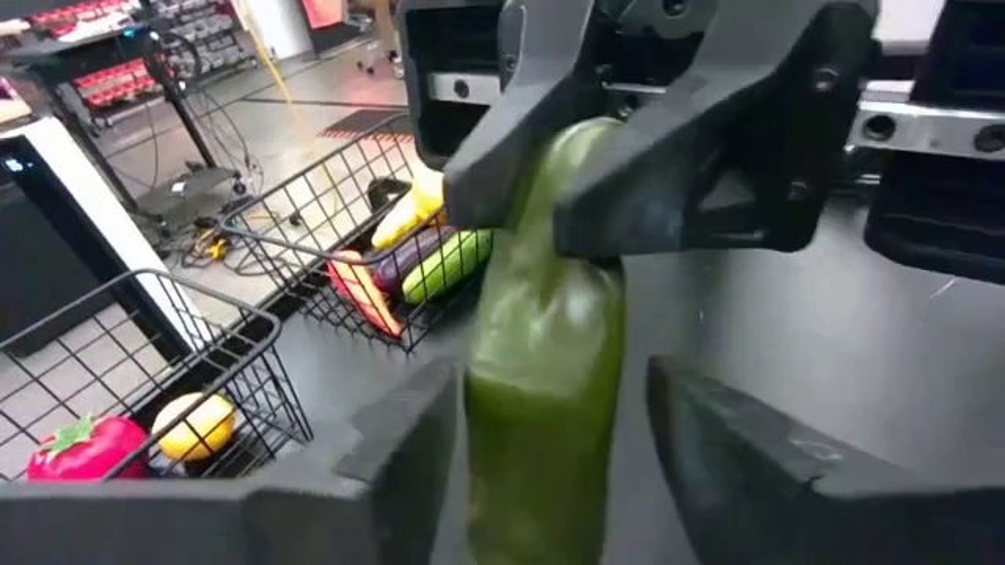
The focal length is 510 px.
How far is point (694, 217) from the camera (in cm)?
10.6
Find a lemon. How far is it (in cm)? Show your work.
Pixel: (197, 438)
Opposite edges: (159, 444), (233, 407)
Size in pixels = sqrt((233 - 159)**2 + (444 - 407)**2) = 83 px
Actual size ~ 6.1 cm
Distance = focal length * actual size / size in pixels = 510 * 6.1 / 83 = 37.5 cm
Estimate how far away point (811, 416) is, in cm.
35.4
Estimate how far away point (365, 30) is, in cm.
523.5
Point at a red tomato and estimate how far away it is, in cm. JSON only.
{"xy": [88, 446], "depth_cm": 36.1}
